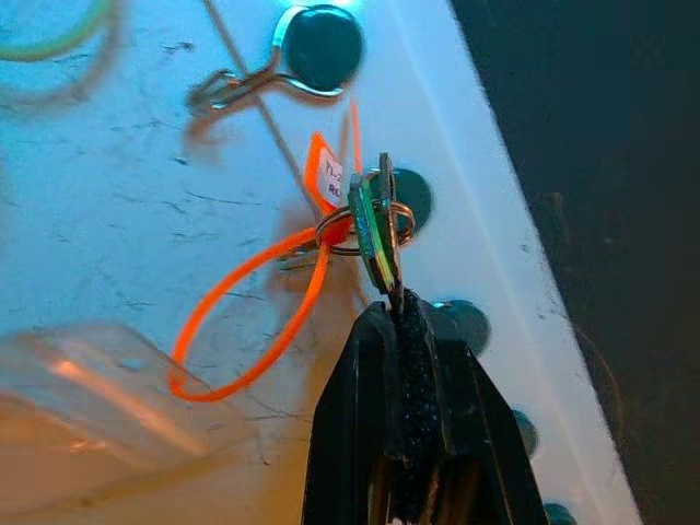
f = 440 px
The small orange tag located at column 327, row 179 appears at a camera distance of 13 cm.
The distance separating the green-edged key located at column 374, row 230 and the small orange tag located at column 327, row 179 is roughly 4 cm.
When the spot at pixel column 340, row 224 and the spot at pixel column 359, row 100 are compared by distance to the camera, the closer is the spot at pixel column 340, row 224.
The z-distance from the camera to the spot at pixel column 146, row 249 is 13 cm.
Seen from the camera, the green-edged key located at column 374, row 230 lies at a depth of 10 cm.
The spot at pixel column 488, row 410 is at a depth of 7 cm.
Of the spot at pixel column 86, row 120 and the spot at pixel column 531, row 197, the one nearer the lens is the spot at pixel column 86, row 120.
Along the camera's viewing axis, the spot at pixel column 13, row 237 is 12 cm out.
